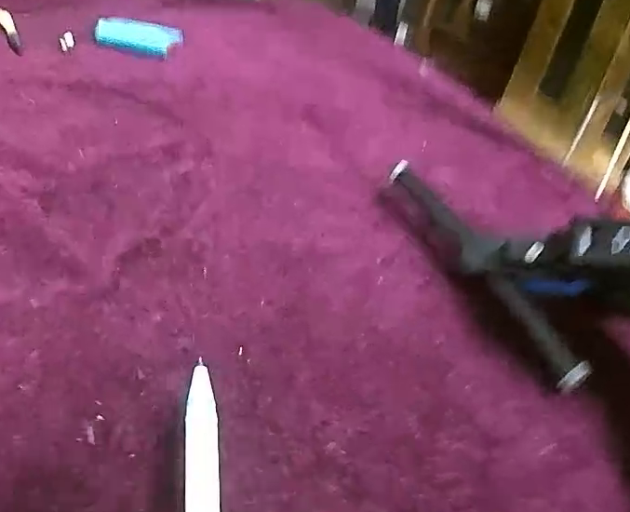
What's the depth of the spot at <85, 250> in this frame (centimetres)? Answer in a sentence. The estimated depth of the spot at <85, 250> from the camera is 21.8 cm.
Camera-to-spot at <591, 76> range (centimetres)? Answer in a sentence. Looking through the camera, the spot at <591, 76> is about 189.3 cm away.
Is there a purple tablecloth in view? yes
